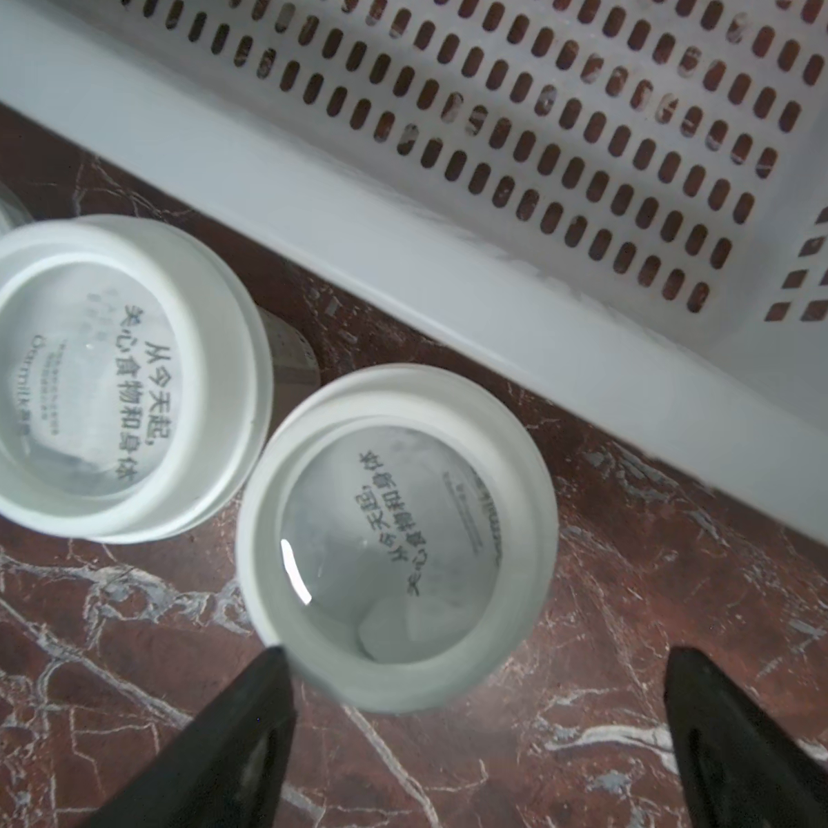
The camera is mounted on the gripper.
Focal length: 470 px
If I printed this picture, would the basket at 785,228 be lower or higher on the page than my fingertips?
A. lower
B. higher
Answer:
B
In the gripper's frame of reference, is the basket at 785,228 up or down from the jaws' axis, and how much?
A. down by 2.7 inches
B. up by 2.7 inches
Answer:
B
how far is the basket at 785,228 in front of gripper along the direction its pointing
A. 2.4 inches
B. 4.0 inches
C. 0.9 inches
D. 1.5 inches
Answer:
B
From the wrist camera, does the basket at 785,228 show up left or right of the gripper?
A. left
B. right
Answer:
B
